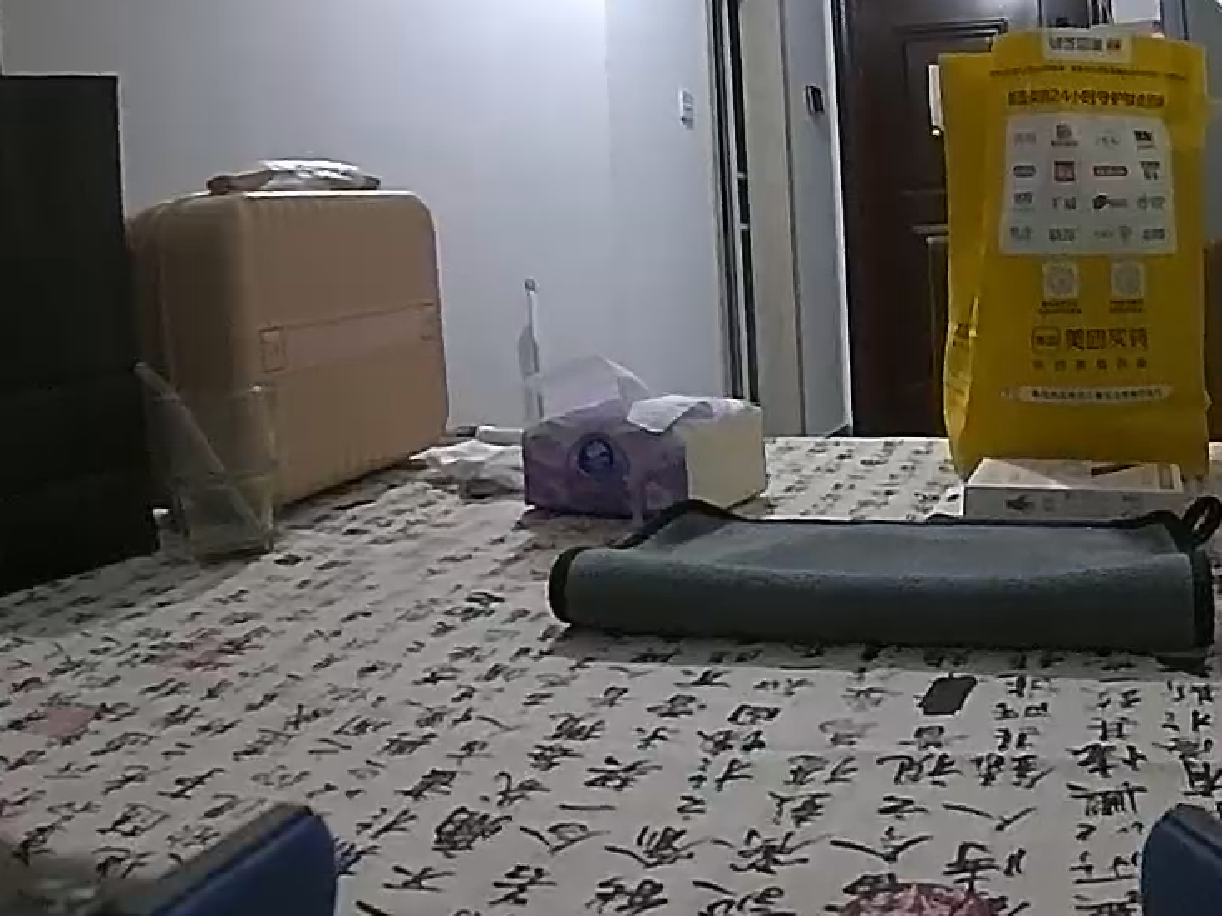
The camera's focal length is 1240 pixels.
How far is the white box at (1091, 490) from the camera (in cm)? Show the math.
Real size: about 13.9 cm
Edges: (963, 489), (1194, 492)
Size in the image = sqrt((1194 - 963)^2 + (492 - 489)^2) = 231 px
Depth = focal length * real size / size in the image = 1240 * 13.9 / 231 = 74.6 cm
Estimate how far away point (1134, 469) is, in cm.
76.2
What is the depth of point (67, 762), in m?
0.43
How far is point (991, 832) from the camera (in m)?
0.35
